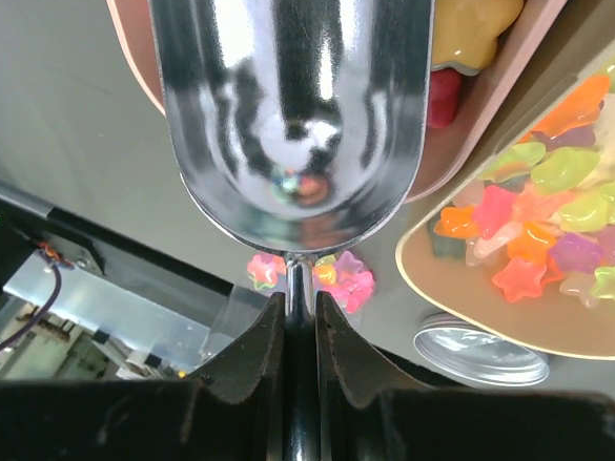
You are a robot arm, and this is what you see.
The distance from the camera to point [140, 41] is 0.126 m.
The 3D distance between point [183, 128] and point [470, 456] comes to 0.091 m.
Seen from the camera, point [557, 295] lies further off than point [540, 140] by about 0.049 m.
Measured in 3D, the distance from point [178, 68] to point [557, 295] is 0.171 m.
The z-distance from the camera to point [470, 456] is 0.030 m.
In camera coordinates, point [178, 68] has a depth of 0.093 m.
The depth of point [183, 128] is 0.099 m.
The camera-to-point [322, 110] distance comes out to 0.096 m.
